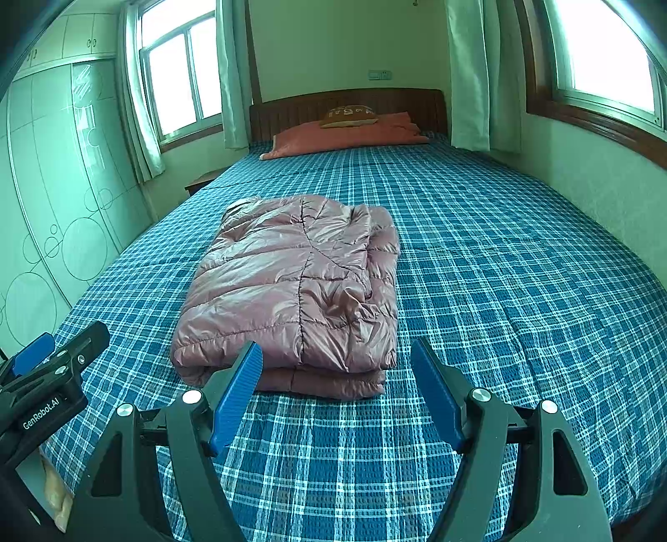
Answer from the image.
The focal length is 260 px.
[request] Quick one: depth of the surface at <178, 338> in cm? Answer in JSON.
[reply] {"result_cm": 26.3}
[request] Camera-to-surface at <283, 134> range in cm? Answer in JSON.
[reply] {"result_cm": 170.5}
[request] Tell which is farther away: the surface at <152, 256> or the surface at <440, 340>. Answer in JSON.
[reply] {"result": "surface at <152, 256>"}
